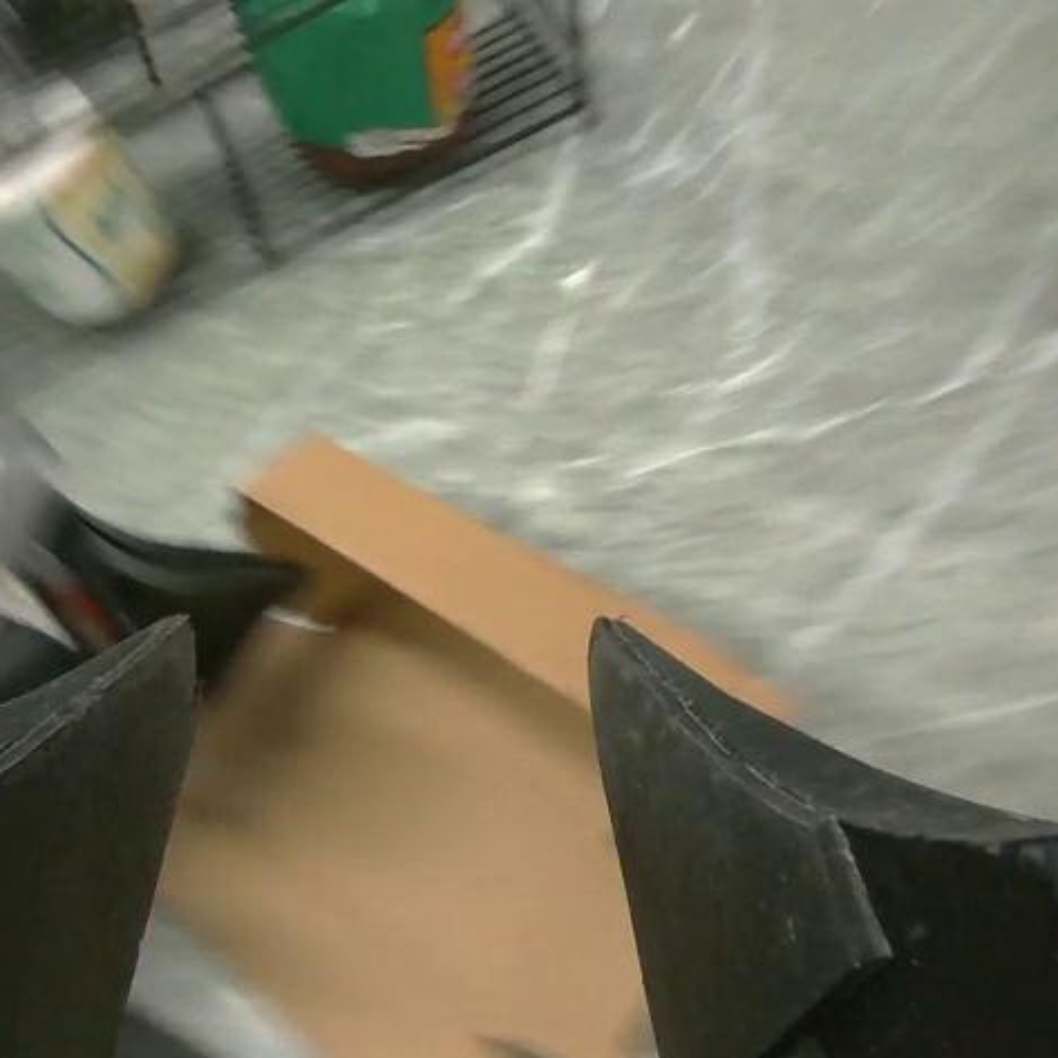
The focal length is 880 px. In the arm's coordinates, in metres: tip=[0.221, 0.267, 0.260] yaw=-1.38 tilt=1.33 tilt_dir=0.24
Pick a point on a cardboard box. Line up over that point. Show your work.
Cardboard box: at (392, 839)
Spot straight below the gripper: (527, 832)
Offset right in the image: about -0.060 m
Offset up in the image: about -0.002 m
Image right, in the arm's axes = (cos(yaw), sin(yaw)) = (cos(-1.38), sin(-1.38)) = (0.190, -0.982)
Image up, in the arm's axes = (-sin(yaw), cos(yaw)) = (0.982, 0.190)
Move = offset right * image right + offset up * image up = -0.060 * (0.190, -0.982) + (-0.002) * (0.982, 0.190) = (-0.013, 0.059) m
Goal = tip + move = (0.221, 0.267) + (-0.013, 0.059) = (0.208, 0.326) m
Length of the move = sqrt((-0.013)^2 + 0.059^2) = 0.060 m
Lined up before the move (within 0.02 m)? 0.060 >= 0.02, so no
